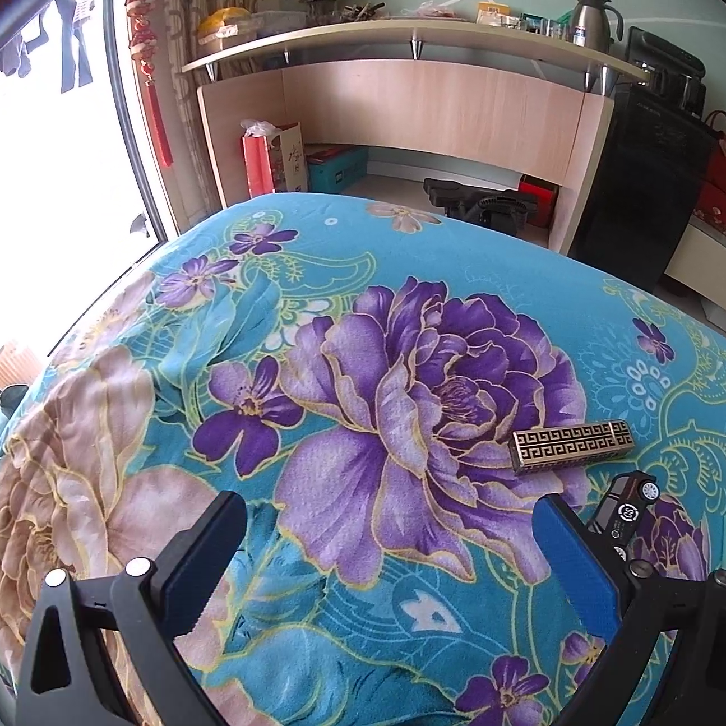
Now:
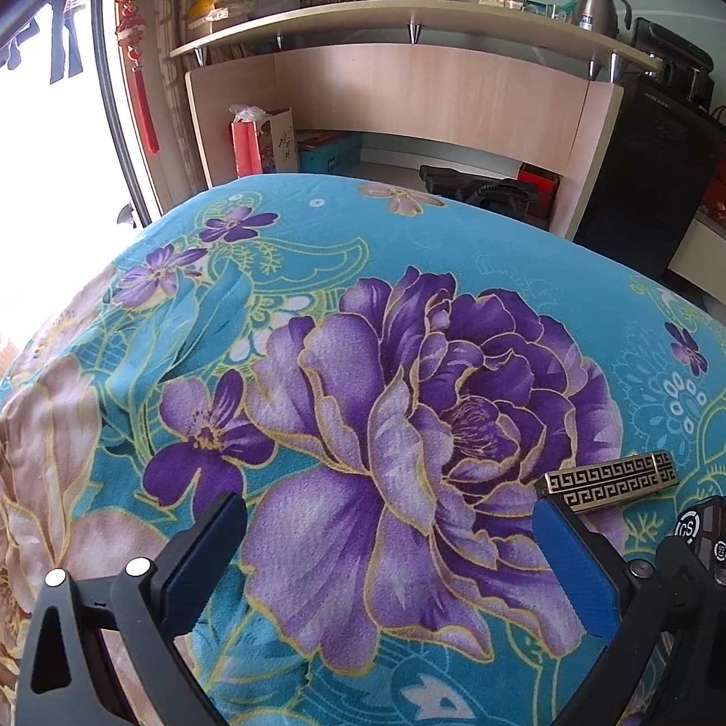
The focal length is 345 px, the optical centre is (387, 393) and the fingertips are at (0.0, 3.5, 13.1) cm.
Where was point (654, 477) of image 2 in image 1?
[611, 440]
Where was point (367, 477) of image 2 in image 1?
[375, 434]
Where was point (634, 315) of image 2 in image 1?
[603, 312]
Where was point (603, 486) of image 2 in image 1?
[563, 444]
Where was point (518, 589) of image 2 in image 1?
[495, 524]
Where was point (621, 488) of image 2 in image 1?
[579, 446]
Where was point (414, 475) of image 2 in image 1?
[411, 433]
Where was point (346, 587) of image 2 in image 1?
[358, 518]
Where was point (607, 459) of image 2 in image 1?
[569, 425]
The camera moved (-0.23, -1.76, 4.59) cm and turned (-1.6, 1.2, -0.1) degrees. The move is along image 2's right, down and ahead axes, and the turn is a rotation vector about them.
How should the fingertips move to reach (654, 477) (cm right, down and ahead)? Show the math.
In image 1: (611, 440)
Lens distortion: too large to triangulate
Depth by eye ≈ 12.5 cm
Right of the camera ≈ 12.8 cm
Down from the camera ≈ 4.0 cm
Offset = (right, down, depth) - fingertips = (12.8, 4.0, 12.5) - (0.0, 3.5, 13.1) = (12.8, 0.5, -0.6) cm
Between the fingers? no
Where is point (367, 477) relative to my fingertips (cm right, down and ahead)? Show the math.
In image 1: (375, 434)
Lens distortion: small
Without the rotation = (375, 434) rotated by (1.6, -1.2, 0.1) degrees = (368, 424)
Disparity in y = 424 - 477 = -53 px
Pixels from centre = 424 - 393 = 31 px
Depth = (focal length · move down - pixels from centre · move ahead) / disparity = (345 · (-1.76) - 31 · 4.59) / (-53) = (-607.2 - 142.29) / (-53) = -749.49 / (-53) = 14.1 cm
Right of the camera = (x - centre x) · depth / focal length = (367 - 387) · 14.1 / 345 = -0.8 cm
Down from the camera = (y - centre y) · depth / focal length = (477 - 393) · 14.1 / 345 = 3.4 cm
Offset = (right, down, depth) - fingertips = (-0.8, 3.4, 14.1) - (0.0, 3.5, 13.1) = (-0.8, -0.1, 1.0) cm
Between the fingers? maybe
